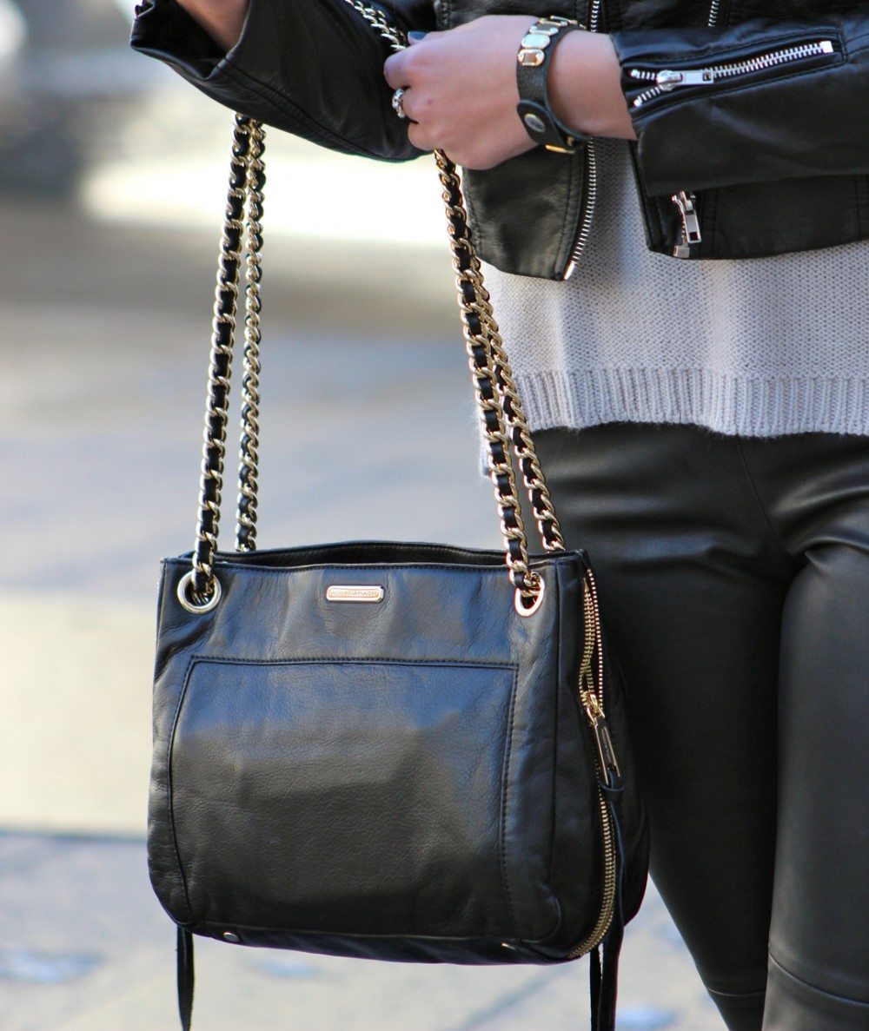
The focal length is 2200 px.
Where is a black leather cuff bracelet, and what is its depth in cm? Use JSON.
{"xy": [539, 86], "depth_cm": 105.0}
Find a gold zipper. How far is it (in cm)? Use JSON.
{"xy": [601, 758], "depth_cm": 109.4}
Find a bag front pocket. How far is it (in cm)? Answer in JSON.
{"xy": [344, 794], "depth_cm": 110.4}
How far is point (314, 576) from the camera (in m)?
1.148
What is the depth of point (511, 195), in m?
1.124
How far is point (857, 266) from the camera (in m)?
1.064
